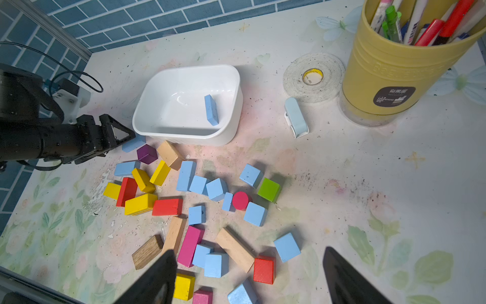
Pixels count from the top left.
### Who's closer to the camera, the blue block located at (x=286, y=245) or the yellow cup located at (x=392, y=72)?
yellow cup

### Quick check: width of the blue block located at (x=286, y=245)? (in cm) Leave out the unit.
3.0

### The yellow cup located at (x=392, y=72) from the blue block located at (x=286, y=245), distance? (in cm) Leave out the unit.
25.0

